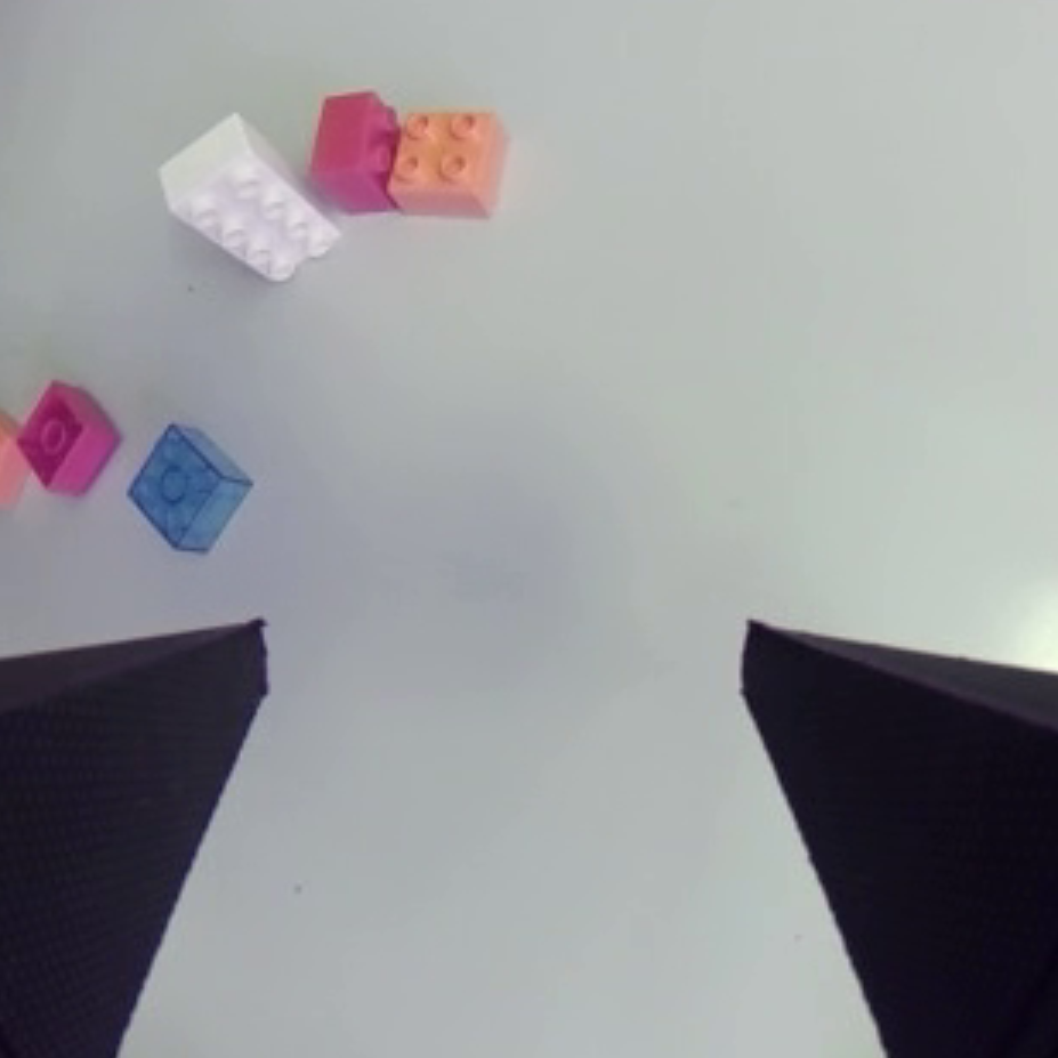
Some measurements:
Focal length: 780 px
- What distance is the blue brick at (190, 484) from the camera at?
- 24.2 cm.
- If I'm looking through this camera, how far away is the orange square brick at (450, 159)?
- 23.4 cm.
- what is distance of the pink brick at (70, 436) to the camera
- 26.0 cm.
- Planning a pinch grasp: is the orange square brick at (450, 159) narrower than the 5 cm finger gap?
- Yes.
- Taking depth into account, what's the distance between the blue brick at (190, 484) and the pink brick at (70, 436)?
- 6.5 cm.
